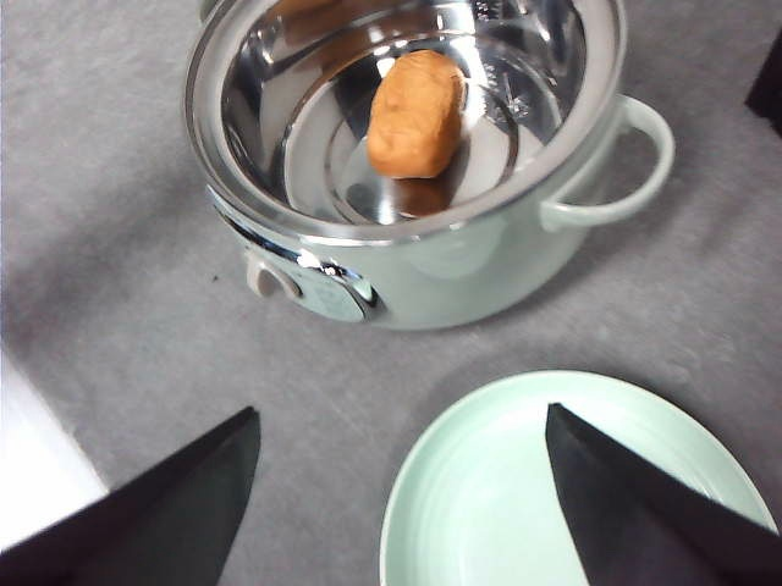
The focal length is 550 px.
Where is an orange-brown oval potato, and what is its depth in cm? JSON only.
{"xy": [417, 104], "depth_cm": 32.2}
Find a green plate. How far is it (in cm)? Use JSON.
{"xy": [473, 515], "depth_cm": 31.9}
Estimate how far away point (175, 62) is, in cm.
52.8
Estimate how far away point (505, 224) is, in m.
0.25
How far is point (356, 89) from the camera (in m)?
0.41
